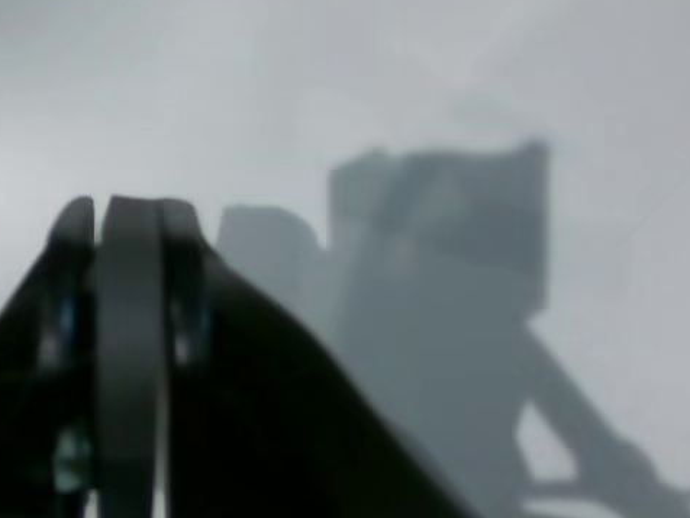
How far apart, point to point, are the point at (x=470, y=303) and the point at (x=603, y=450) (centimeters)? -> 3.6 centimeters.
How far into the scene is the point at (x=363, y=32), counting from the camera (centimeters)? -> 18.0 centimeters.
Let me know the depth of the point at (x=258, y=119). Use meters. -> 0.190 meters.
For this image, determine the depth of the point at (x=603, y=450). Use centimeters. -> 16.3 centimeters.
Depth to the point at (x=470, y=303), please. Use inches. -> 6.8 inches.
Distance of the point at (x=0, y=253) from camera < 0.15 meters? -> No.
